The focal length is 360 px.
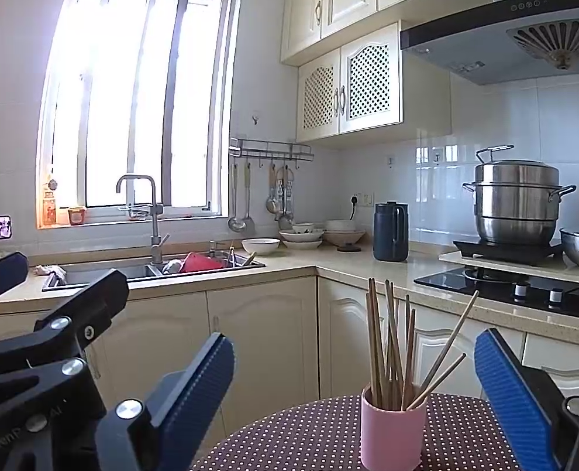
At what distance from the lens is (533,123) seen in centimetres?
107.4

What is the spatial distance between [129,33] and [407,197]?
1627 millimetres

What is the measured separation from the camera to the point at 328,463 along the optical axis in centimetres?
40.8

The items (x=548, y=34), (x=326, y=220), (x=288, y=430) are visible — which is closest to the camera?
(x=288, y=430)

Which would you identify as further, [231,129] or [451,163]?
[231,129]

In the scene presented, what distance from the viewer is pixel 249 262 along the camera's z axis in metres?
1.331

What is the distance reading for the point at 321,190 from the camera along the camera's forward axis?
198.5cm

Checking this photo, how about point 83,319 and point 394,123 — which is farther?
point 394,123

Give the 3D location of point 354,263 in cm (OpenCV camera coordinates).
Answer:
(24.8, 10.6, 136.1)

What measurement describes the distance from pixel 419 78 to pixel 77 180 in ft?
5.024

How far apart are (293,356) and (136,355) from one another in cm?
58.6

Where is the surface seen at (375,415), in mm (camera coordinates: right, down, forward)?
(93, 207, 371)

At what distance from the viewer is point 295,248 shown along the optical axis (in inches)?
67.99

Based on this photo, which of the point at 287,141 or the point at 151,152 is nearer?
the point at 151,152

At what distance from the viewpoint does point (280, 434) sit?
0.481 metres

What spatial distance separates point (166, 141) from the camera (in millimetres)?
1637

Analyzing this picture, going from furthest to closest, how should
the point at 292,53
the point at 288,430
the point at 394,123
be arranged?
the point at 292,53
the point at 394,123
the point at 288,430

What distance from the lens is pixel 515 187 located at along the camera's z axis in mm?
843

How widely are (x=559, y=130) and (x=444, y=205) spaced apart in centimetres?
62.9

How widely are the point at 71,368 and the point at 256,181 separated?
68.38 inches

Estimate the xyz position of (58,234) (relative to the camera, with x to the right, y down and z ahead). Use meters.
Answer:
(-1.004, -0.006, 1.323)

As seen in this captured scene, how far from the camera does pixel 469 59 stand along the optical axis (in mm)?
1021

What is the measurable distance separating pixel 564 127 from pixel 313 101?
118.4 centimetres
